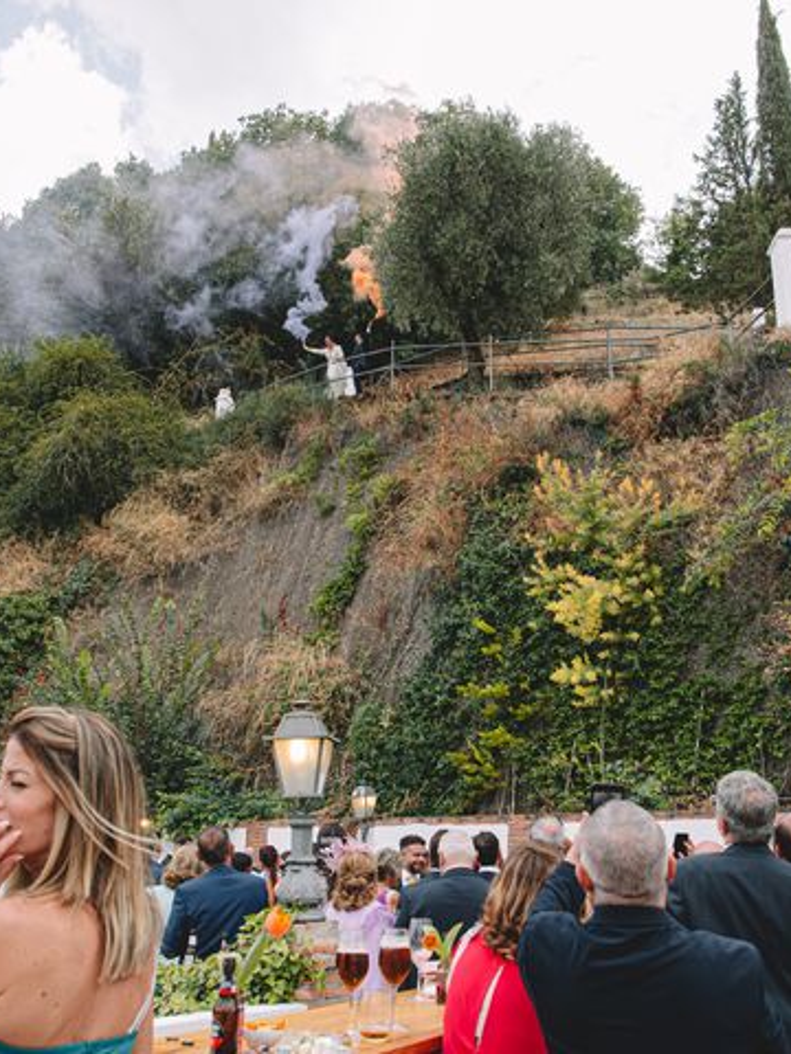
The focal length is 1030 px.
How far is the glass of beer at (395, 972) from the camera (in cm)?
346.9
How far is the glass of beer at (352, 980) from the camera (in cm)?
347.5
